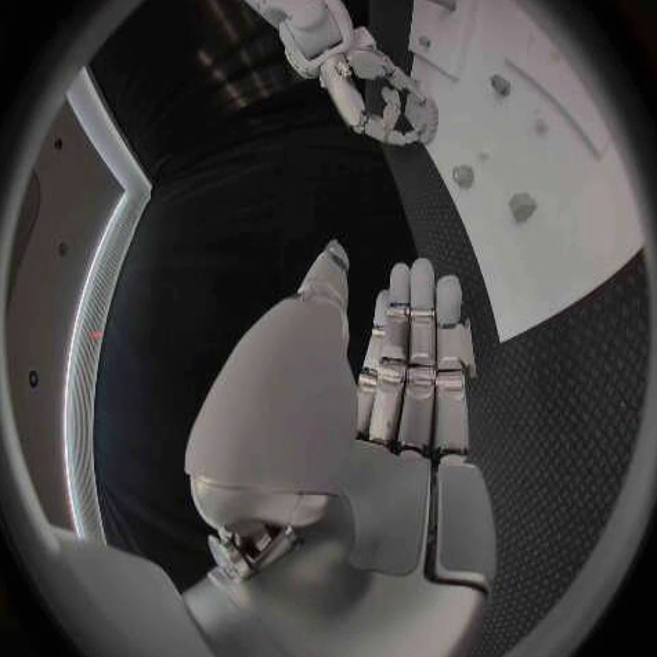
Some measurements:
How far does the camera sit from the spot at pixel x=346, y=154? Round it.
104 cm or so.
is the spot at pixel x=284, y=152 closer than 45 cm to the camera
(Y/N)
N.
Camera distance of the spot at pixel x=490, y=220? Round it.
Approximately 14 cm.
